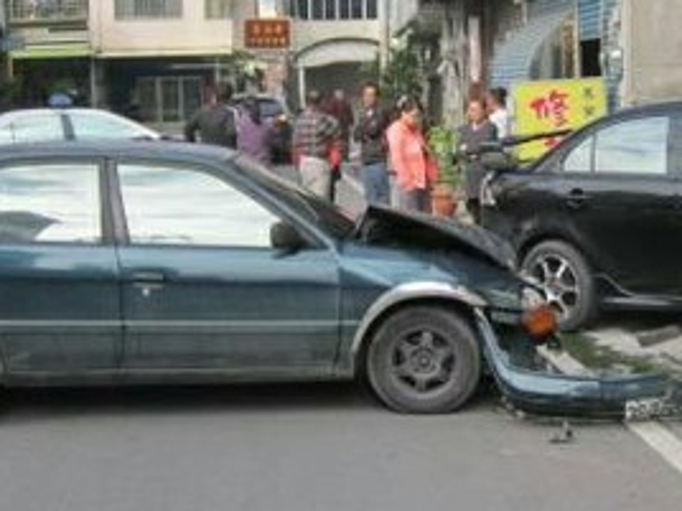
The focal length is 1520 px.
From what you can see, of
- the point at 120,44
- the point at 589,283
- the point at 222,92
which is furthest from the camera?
the point at 120,44

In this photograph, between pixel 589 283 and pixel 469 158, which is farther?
pixel 469 158

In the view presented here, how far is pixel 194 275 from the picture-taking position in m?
7.79

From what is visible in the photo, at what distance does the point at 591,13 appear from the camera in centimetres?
1762

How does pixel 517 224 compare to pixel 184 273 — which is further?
pixel 517 224

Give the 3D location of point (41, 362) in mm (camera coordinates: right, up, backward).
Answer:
(-1502, -536, -7836)

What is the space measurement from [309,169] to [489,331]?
8987 mm

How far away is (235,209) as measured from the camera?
7.96 metres

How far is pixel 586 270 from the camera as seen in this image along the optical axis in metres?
10.1

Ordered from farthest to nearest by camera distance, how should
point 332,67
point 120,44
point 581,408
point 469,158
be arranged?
point 332,67 → point 120,44 → point 469,158 → point 581,408

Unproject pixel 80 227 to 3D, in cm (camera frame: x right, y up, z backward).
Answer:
(-133, 15, -793)

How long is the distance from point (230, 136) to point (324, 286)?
11138 millimetres

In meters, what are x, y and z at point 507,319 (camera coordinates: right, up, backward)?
(0.87, -0.33, -7.86)

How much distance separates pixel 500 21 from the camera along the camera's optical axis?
89.3 ft

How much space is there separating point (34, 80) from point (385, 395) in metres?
56.1

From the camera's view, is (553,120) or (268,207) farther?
(553,120)

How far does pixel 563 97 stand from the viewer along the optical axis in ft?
52.1

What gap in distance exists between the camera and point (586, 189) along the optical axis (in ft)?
33.1

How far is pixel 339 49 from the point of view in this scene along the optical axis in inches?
2873

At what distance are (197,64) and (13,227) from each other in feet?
187

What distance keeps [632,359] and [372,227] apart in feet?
6.74

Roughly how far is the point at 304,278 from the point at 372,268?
0.36m

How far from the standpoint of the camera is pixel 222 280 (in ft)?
25.5
